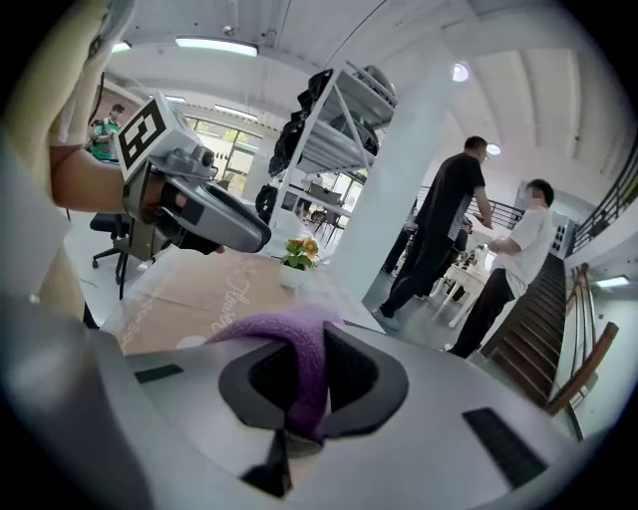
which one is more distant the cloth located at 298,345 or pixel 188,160 My answer is pixel 188,160.
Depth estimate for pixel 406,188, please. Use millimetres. Depth: 741mm.
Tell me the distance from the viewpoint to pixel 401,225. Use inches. Roughly 32.8in.
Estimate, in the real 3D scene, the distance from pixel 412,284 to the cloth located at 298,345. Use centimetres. approx 126.0cm
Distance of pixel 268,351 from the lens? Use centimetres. Close to 6.7cm.
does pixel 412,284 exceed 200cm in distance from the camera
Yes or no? no
